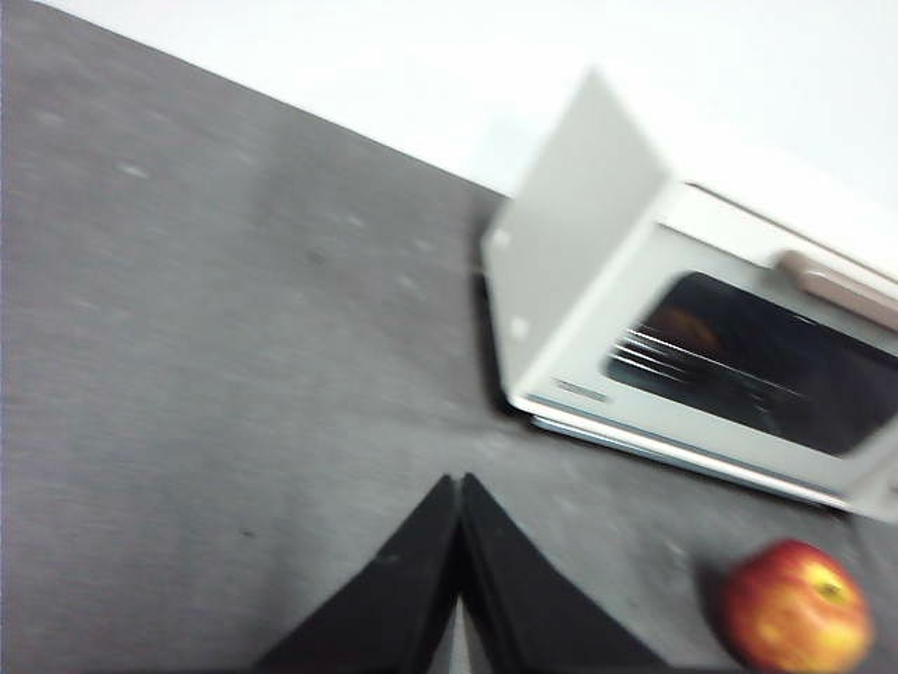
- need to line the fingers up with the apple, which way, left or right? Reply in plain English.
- That's right.
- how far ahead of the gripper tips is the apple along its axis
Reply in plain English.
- About 6.7 inches.
